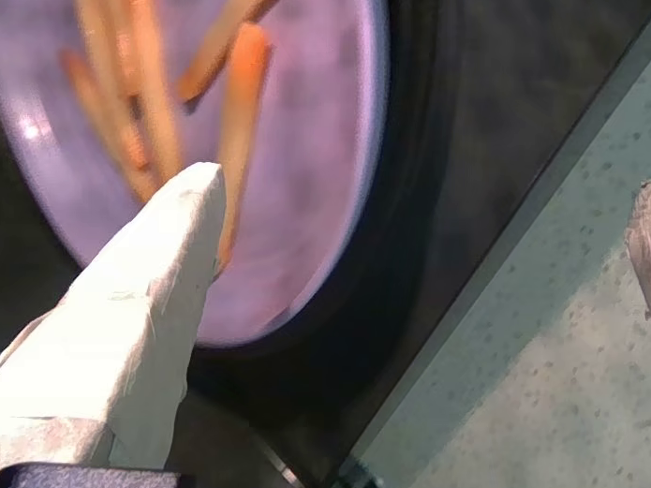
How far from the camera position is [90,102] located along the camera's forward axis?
252 millimetres

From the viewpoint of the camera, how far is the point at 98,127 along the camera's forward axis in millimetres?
254

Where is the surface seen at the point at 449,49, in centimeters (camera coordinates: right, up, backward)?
(3.3, 5.1, -15.6)

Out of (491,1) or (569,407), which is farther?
(569,407)

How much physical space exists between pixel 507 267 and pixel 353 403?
79 millimetres

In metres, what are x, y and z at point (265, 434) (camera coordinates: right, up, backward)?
(-0.027, -0.089, -0.289)

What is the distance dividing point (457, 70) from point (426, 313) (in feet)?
0.252

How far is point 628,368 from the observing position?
0.210 m

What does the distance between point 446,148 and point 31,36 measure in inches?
7.42

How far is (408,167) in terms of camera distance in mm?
177

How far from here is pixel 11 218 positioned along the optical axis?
1.067 ft

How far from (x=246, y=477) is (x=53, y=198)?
0.151 meters

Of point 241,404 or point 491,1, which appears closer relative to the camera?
point 491,1

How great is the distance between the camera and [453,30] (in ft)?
0.503

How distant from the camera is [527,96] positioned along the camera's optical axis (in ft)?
0.476

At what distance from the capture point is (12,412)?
0.240 feet

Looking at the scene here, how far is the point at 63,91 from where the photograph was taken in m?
0.259

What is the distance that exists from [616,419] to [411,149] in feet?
0.439

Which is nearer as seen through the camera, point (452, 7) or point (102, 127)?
point (452, 7)

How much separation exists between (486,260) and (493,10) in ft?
0.227

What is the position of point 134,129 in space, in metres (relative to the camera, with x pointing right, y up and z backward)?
(-0.073, 0.044, -0.237)
